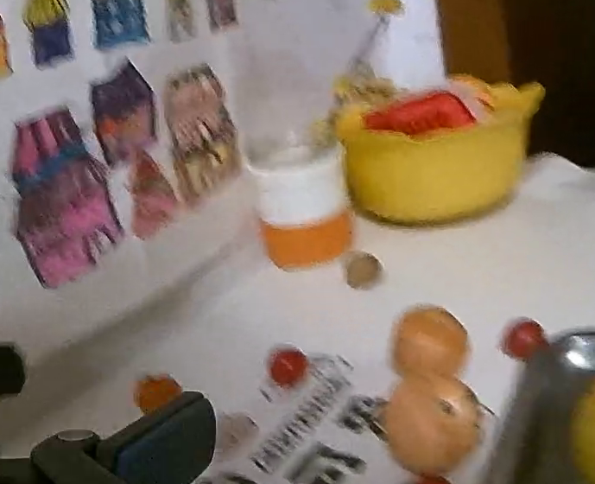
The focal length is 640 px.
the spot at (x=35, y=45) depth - 37.9 centimeters.
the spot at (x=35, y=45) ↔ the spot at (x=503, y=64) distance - 48.8 centimeters.
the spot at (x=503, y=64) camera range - 66.2 centimeters.
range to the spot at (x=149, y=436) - 10.5 centimeters.
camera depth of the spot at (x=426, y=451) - 28.0 centimeters.
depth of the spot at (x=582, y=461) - 24.5 centimeters.
